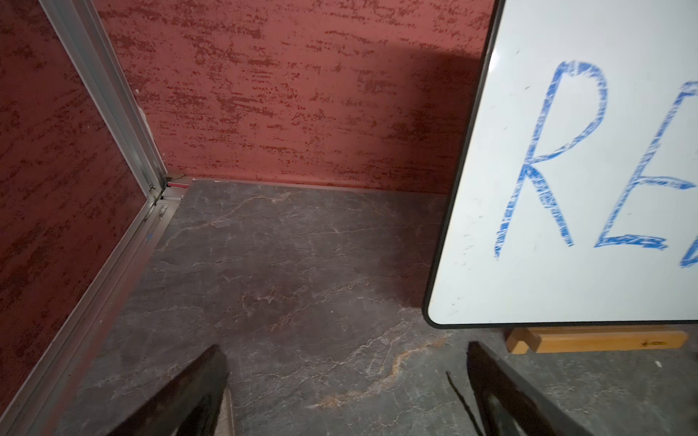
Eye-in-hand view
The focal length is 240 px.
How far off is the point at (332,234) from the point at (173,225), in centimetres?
The estimated distance from the point at (332,234) to the point at (173,225) is 22.6 cm.
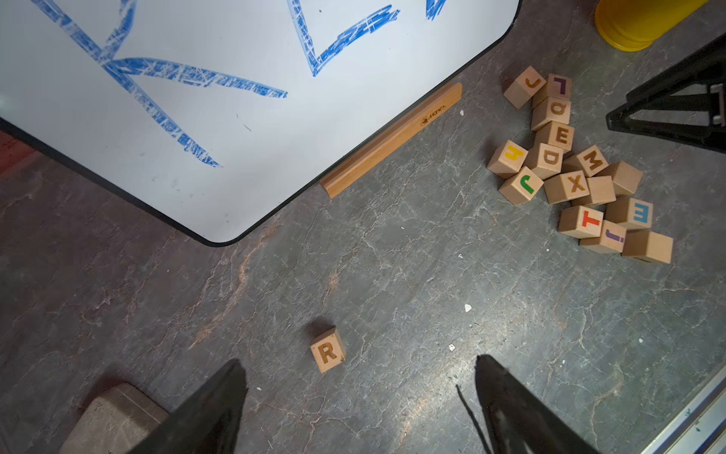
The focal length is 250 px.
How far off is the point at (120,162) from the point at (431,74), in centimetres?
The estimated distance from the point at (120,162) to the point at (431,74) is 28.2 cm.
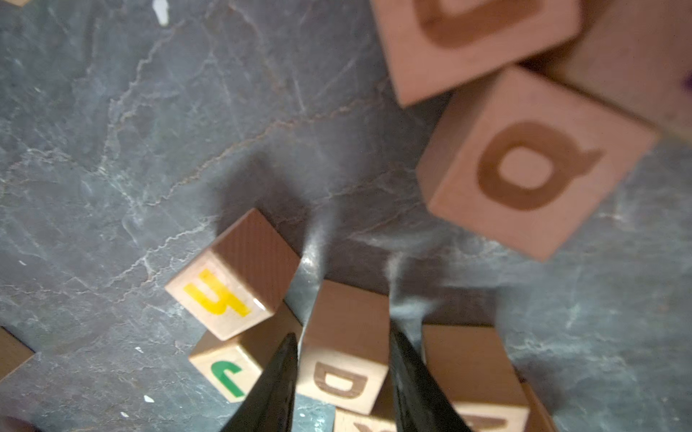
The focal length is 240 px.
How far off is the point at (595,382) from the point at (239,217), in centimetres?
The estimated distance from the point at (595,382) to the point at (239,217) is 16.6 cm.
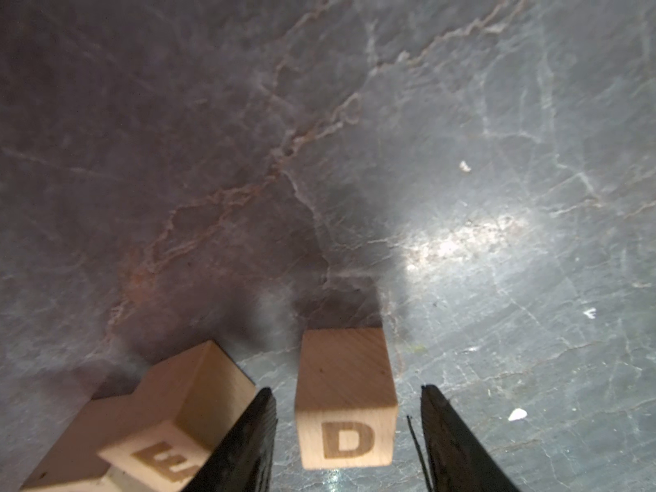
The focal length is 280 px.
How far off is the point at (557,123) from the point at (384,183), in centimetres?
The estimated distance from the point at (557,123) to the point at (384,183) is 4.9 cm.
